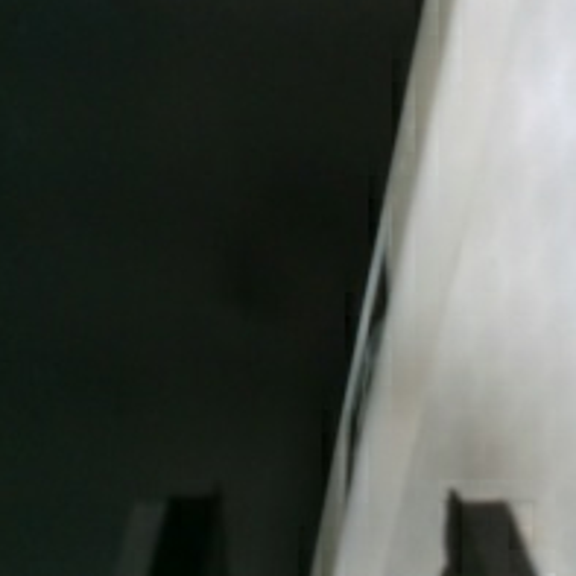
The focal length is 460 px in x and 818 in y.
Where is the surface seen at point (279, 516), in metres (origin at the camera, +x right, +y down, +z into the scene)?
(-0.002, 0.028, 0.102)

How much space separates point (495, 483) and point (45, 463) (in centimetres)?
9.9

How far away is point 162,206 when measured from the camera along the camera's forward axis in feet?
0.31

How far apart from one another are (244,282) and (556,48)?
0.06 meters

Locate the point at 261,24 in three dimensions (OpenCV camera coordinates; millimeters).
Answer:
(-5, -27, 84)

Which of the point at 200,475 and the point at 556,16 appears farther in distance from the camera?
the point at 200,475

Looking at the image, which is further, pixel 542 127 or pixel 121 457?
pixel 121 457

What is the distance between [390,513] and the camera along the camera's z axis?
96 mm

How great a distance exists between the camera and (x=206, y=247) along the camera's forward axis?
94mm

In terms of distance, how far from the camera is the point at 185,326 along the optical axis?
0.320 feet

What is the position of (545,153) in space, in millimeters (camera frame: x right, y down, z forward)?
(44, -13, 79)

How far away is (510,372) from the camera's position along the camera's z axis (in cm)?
8.6

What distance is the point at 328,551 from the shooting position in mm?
101

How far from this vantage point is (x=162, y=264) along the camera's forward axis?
0.10m

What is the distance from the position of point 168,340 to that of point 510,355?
0.07m

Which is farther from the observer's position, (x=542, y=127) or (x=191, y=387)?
(x=191, y=387)

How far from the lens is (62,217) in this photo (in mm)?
98

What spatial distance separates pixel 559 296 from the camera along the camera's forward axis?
0.08 m

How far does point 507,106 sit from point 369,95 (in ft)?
0.08

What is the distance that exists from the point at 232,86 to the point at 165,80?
13 millimetres

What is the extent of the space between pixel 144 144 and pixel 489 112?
0.06 m
